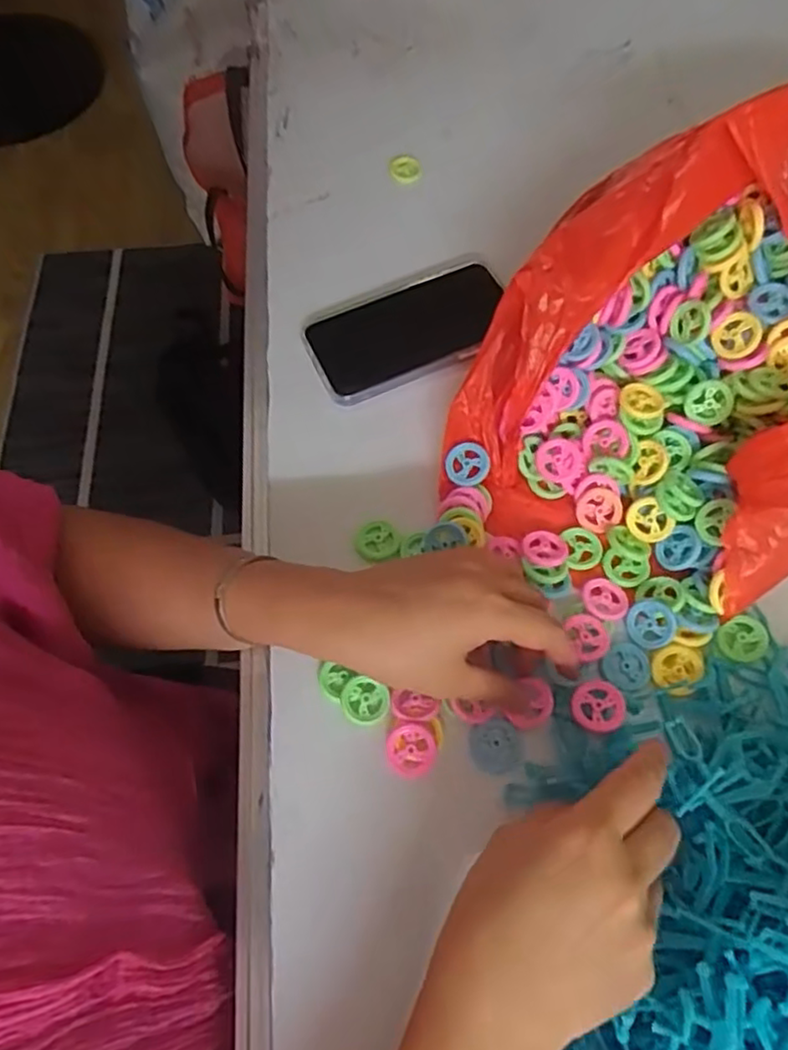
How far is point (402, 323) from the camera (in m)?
0.510
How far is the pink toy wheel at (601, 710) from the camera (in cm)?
39.1
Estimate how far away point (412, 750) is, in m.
0.383
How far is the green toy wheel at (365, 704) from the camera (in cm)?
39.7
